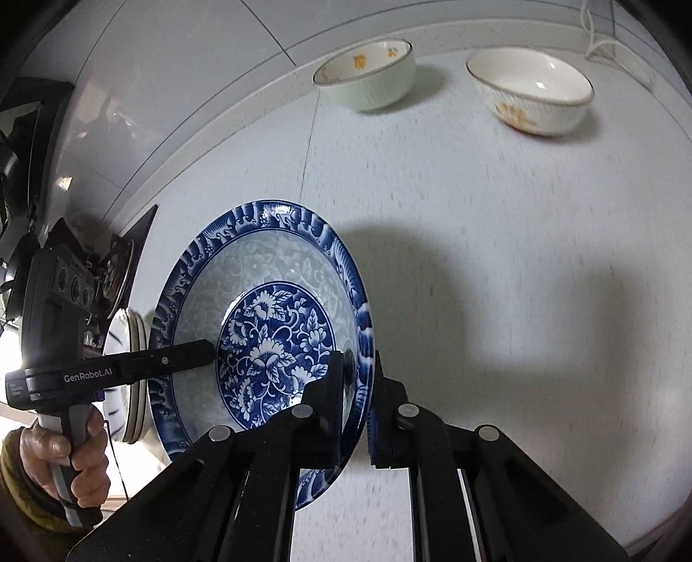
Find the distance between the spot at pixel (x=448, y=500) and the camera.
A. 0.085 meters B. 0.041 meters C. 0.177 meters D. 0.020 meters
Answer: B
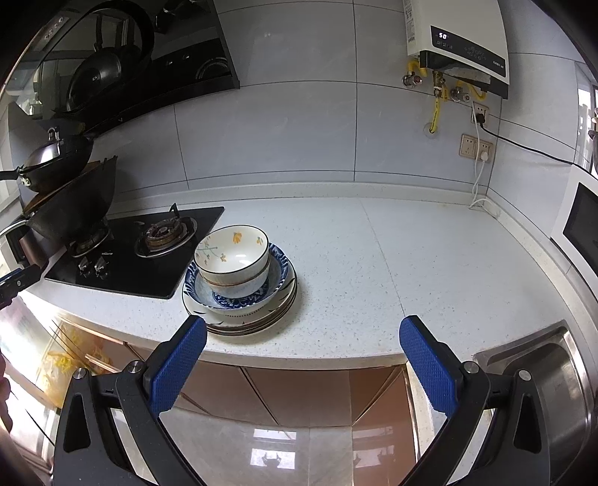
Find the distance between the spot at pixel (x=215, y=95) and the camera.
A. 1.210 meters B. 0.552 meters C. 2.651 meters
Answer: B
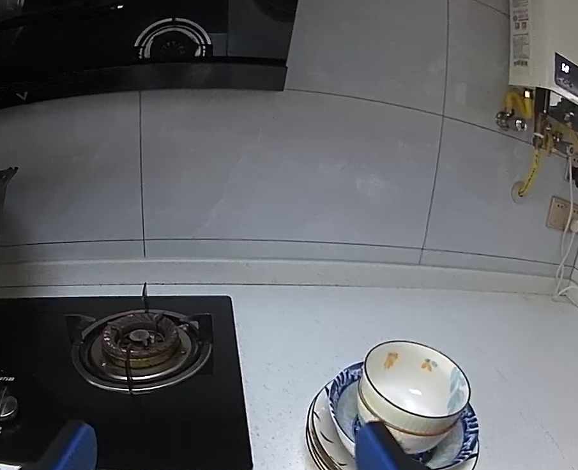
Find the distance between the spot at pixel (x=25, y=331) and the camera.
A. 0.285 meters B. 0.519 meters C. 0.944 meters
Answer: B
